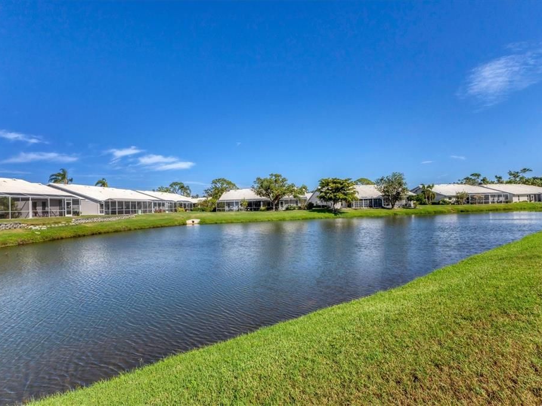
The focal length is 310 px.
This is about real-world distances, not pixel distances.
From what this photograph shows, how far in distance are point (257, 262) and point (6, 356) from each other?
10.7m

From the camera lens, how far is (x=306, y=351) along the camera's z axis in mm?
5074

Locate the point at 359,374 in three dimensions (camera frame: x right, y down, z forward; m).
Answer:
(1.19, 2.33, 4.21)

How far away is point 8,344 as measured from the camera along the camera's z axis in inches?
292

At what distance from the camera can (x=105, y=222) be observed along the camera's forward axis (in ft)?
118

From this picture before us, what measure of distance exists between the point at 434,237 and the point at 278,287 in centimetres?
1757

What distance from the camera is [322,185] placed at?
193 feet

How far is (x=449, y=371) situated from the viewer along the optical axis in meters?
4.09

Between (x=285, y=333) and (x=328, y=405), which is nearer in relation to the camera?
(x=328, y=405)

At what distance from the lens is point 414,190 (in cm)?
7659

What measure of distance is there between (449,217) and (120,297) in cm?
4651

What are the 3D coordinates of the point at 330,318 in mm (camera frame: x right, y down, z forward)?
(1298, 2548, 6801)

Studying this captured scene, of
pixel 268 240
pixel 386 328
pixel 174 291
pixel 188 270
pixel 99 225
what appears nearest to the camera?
pixel 386 328

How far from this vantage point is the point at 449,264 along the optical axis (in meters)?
13.9

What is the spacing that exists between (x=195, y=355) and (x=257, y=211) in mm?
55863

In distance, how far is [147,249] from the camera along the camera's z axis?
2153 centimetres

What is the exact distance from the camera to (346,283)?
38.7ft

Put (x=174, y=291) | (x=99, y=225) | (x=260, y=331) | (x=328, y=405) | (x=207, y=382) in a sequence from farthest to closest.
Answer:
(x=99, y=225)
(x=174, y=291)
(x=260, y=331)
(x=207, y=382)
(x=328, y=405)

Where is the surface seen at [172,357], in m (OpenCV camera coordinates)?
(-1.98, 3.11, 6.12)

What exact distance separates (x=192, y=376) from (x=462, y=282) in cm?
716

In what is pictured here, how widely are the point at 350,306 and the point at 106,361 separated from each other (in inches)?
228

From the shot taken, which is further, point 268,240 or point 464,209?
point 464,209

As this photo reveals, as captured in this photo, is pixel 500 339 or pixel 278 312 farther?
pixel 278 312
